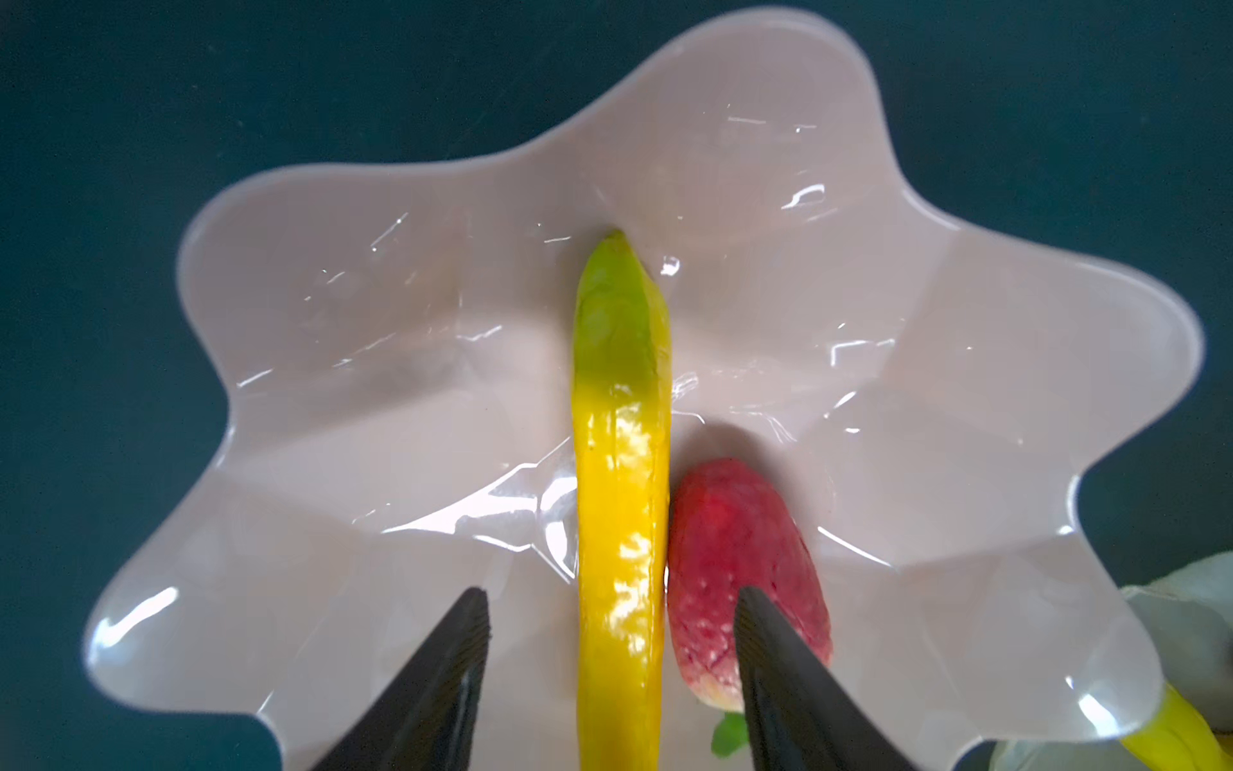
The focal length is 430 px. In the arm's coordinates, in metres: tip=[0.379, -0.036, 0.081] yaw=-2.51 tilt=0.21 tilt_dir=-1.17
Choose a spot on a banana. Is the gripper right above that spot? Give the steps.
Banana: pixel (620, 467)
Spot straight below the gripper: (607, 538)
Offset right in the image ≈ 0.003 m
Offset up in the image ≈ 0.021 m
Image right, in the arm's axes = (cos(yaw), sin(yaw)) = (cos(-2.51), sin(-2.51)) = (-0.807, -0.590)
Image up, in the arm's axes = (-sin(yaw), cos(yaw)) = (0.590, -0.807)
Move = offset right * image right + offset up * image up = 0.003 * (-0.807, -0.590) + 0.021 * (0.590, -0.807) = (0.010, -0.019) m
New position = tip + move = (0.379, -0.036) + (0.010, -0.019) = (0.389, -0.055) m
Length of the move = sqrt(0.010^2 + (-0.019)^2) = 0.021 m
Lined up (within 0.02 m)? 0.021 >= 0.02, so no
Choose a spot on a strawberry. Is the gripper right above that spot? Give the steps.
Strawberry: pixel (734, 534)
Spot straight below the gripper: (607, 538)
Offset right in the image ≈ 0.039 m
Offset up in the image ≈ -0.005 m
Image right, in the arm's axes = (cos(yaw), sin(yaw)) = (cos(-2.51), sin(-2.51)) = (-0.807, -0.590)
Image up, in the arm's axes = (-sin(yaw), cos(yaw)) = (0.590, -0.807)
Move = offset right * image right + offset up * image up = 0.039 * (-0.807, -0.590) + (-0.005) * (0.590, -0.807) = (-0.034, -0.019) m
New position = tip + move = (0.379, -0.036) + (-0.034, -0.019) = (0.345, -0.055) m
Length of the move = sqrt((-0.034)^2 + (-0.019)^2) = 0.039 m
Lined up (within 0.02 m)? 0.039 >= 0.02, so no
